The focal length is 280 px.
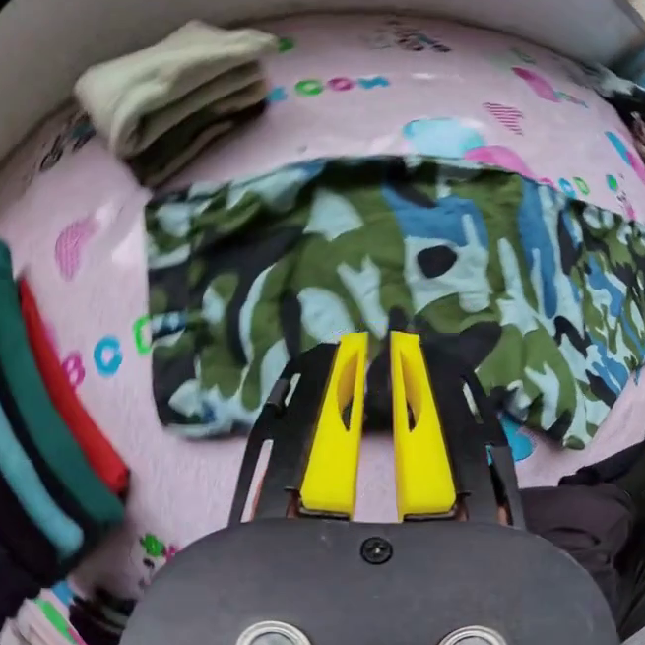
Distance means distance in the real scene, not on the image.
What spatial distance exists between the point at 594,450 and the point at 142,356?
2.113 ft

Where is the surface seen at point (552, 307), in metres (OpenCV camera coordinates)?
(0.303, -0.025, 0.284)

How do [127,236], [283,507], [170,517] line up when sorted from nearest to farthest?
[283,507]
[170,517]
[127,236]

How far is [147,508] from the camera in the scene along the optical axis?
24.7 centimetres

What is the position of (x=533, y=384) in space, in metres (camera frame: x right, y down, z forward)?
(0.240, 0.069, 0.251)

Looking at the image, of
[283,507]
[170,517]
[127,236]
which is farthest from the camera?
[127,236]

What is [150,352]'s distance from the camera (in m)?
0.28

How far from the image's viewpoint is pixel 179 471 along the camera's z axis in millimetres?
257

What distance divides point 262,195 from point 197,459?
28.3 centimetres

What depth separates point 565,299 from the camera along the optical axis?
288mm

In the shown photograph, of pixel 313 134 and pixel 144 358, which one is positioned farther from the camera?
pixel 313 134

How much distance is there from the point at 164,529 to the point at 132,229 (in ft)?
1.19

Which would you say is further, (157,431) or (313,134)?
(313,134)

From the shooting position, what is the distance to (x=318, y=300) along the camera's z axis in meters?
0.28

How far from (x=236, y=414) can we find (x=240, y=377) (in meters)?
0.03

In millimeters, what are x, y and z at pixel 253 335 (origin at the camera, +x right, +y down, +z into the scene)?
(-64, 11, 254)

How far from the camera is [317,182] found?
28.9cm

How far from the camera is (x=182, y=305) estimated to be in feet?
0.84

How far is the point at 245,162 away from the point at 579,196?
22.91 inches

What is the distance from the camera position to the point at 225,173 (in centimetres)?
32.1

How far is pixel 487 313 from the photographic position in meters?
0.28

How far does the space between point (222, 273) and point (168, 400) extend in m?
0.13
